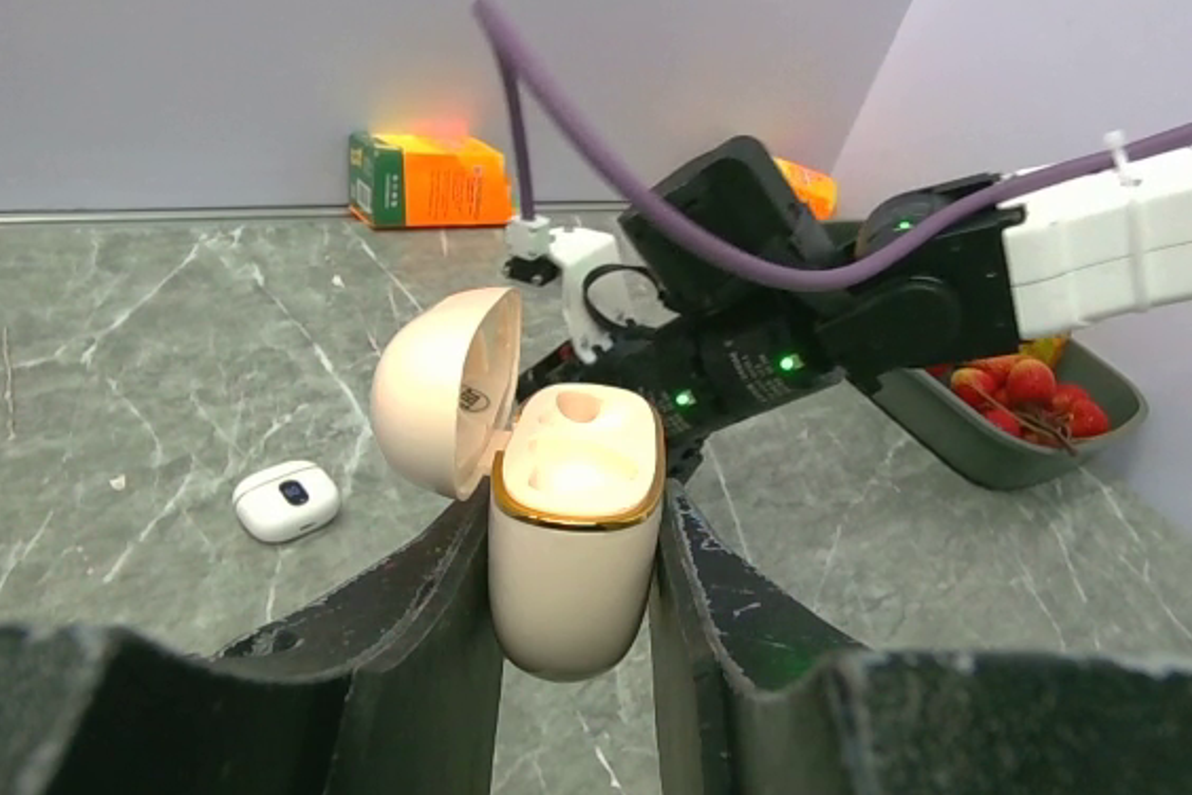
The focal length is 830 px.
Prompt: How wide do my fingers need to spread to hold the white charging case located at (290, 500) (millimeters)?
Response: Looks like 53 mm.

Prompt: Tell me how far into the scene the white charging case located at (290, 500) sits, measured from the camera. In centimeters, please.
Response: The camera is 45.4 cm from the white charging case located at (290, 500).

